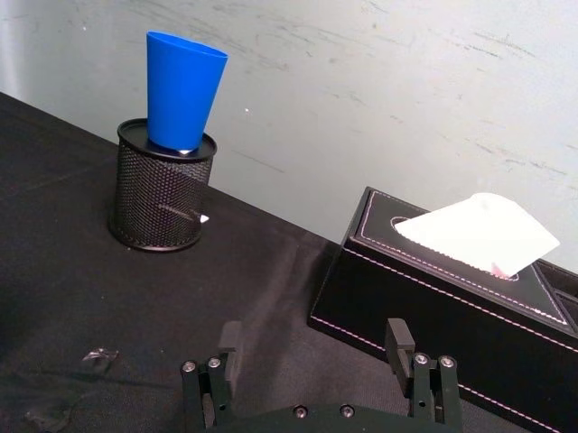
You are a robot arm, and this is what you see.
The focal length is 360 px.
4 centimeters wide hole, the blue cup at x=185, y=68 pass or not Nope
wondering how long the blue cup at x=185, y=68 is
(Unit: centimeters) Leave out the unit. 9.4
